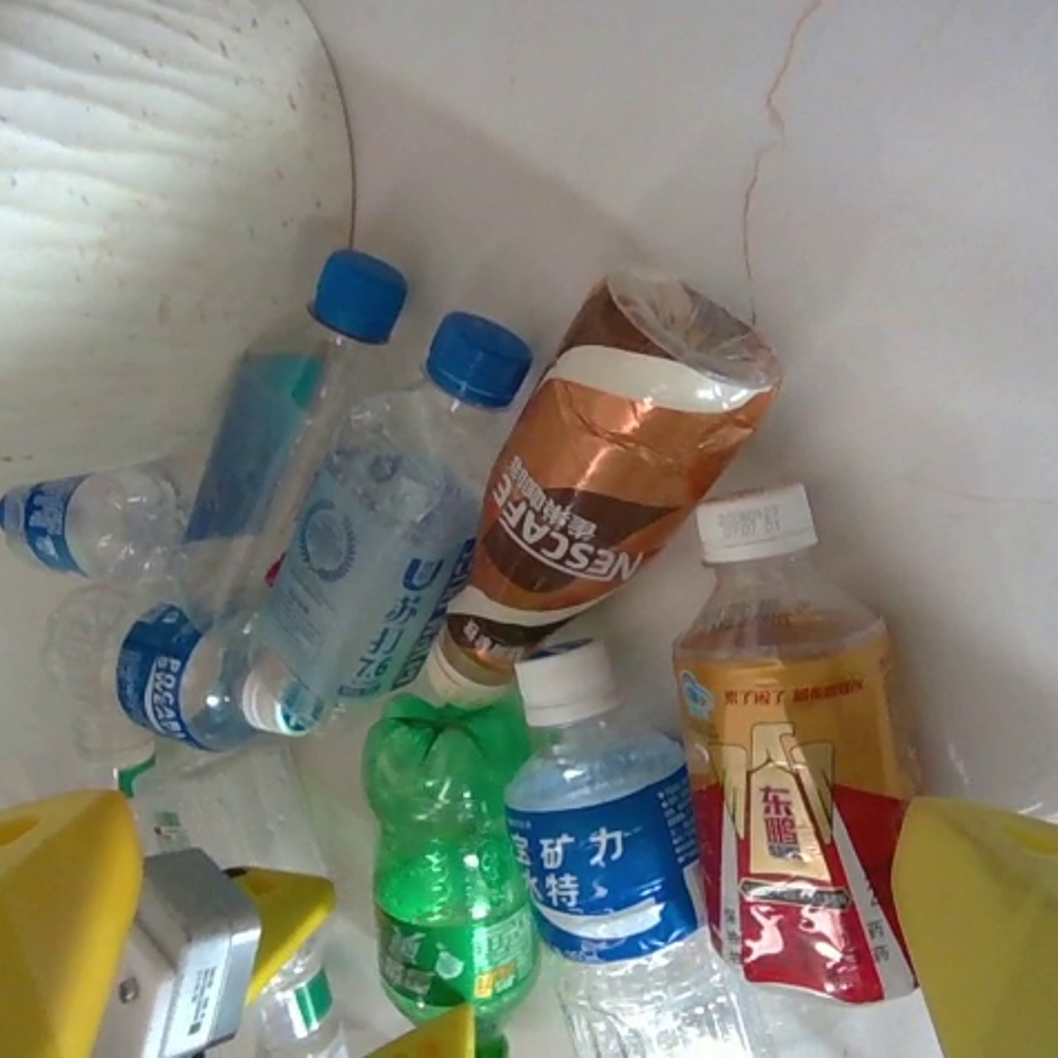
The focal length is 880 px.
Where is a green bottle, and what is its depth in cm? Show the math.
Location: (457, 941)
Edges: (444, 707), (456, 1003)
Size in the image = sqrt((456 - 444)^2 + (1003 - 707)^2) = 296 px
Actual size ≈ 10.3 cm
Distance = focal length * actual size / size in the image = 880 * 10.3 / 296 = 30.6 cm
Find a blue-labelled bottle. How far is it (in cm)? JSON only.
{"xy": [283, 410], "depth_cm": 31.3}
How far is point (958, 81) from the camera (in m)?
0.221
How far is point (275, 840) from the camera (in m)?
0.396
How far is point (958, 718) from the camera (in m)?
0.246
